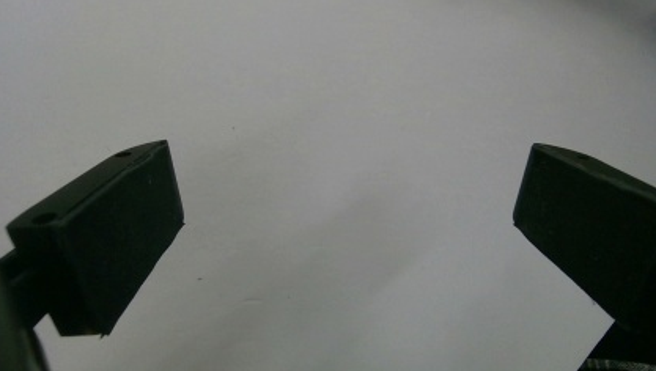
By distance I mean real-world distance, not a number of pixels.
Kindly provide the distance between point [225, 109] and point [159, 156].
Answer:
~12.8 centimeters.
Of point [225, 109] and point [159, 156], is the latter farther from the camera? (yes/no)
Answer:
No.
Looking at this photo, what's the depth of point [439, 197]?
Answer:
~19.0 centimeters.
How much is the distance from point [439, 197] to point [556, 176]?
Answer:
~11.4 centimeters.
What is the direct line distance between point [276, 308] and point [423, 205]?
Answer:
~9.4 centimeters.
